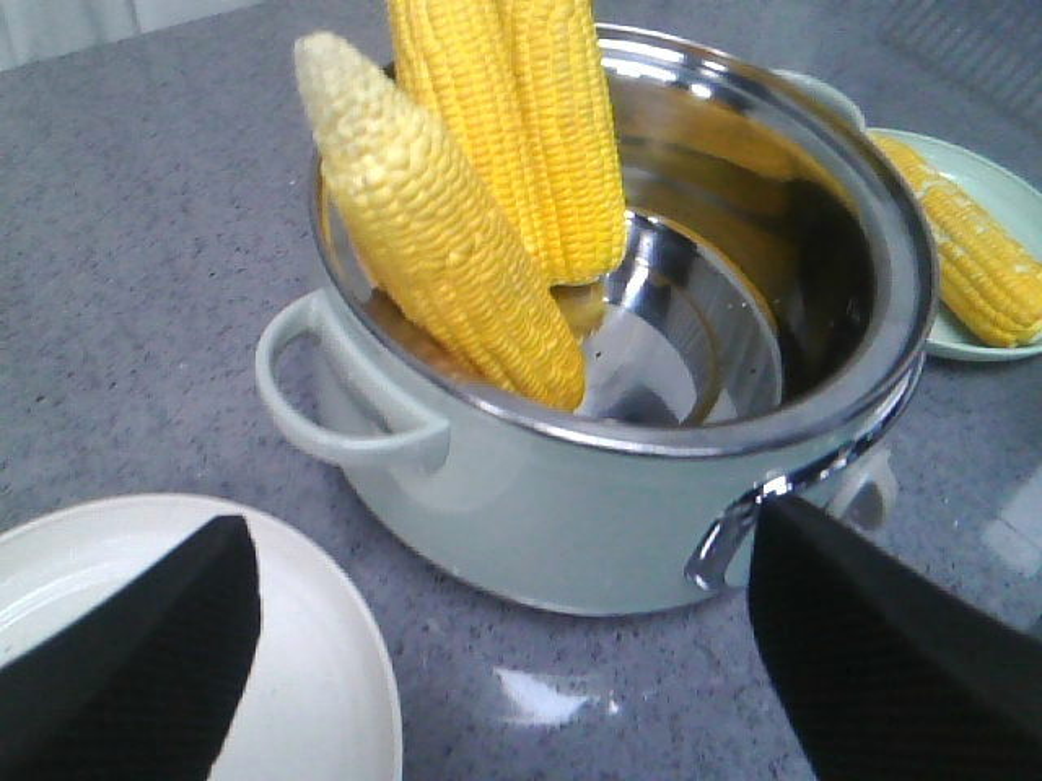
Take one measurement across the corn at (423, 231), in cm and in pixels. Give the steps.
Actual span ≈ 4.6 cm
Edge pixels: (368, 269), (487, 190)
Span in pixels = √((487 − 368)² + (269 − 190)²) = 143 px
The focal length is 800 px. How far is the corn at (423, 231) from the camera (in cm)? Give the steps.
Distance = focal length × actual span / span in pixels = 800 × 4.6 / 143 = 25.7 cm
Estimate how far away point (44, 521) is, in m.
0.316
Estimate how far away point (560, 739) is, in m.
0.313
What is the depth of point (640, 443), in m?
0.239
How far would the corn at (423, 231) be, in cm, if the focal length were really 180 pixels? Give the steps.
Distance = focal length × actual span / span in pixels = 180 × 4.6 / 143 = 5.8 cm
